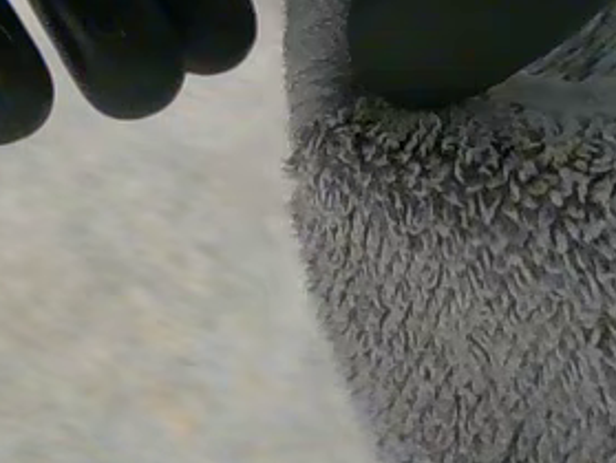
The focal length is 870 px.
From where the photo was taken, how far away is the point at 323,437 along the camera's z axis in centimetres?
68.6

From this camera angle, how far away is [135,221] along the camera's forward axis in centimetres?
64.8

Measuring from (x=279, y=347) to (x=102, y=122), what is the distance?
217 millimetres

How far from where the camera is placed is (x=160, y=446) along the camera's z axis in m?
0.658

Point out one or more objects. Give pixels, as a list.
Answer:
- towel (559, 318)

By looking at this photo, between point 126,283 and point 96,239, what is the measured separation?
0.040 m

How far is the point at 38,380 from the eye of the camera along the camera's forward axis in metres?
0.636

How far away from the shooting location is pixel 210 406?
66.5 centimetres

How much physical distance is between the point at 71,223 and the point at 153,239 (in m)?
0.062

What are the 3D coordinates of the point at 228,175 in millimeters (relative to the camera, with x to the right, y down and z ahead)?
(-61, -44, 663)

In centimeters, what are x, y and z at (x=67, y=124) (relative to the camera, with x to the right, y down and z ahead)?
(-18.0, -8.0, 63.3)

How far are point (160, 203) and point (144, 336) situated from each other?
0.099m

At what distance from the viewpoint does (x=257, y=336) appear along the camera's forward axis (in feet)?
2.203

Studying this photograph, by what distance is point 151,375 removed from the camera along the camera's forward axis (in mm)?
654

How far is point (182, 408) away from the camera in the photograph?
0.660 meters
